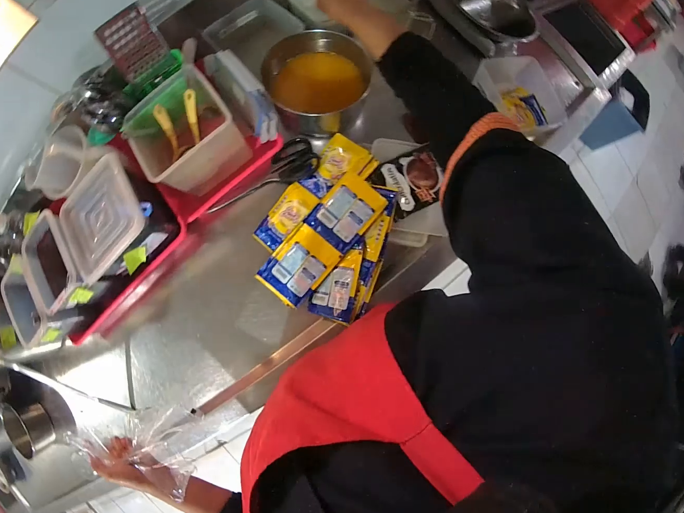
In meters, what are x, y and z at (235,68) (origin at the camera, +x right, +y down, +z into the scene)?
(-0.141, -0.265, 0.377)

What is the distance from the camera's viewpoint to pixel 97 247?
34.5 centimetres

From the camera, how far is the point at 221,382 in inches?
19.93

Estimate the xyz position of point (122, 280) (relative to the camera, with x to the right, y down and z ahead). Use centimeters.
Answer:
(-37.1, 3.9, 45.4)

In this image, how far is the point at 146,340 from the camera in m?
0.496

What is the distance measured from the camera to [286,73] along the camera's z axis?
493 millimetres

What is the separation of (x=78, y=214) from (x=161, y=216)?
0.139 metres

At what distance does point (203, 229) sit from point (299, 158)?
210 millimetres

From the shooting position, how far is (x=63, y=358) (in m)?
0.494

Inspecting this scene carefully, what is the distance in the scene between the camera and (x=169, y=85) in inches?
14.50

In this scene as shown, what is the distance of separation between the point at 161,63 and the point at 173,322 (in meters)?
0.450

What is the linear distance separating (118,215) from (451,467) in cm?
43.9

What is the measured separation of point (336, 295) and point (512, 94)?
48.7 cm

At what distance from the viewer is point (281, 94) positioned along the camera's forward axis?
1.649 feet

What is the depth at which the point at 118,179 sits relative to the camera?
34.3 centimetres

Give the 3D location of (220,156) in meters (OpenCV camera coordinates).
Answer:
(-0.172, -0.147, 0.426)

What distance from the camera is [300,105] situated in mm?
510

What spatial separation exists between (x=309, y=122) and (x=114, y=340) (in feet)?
1.793
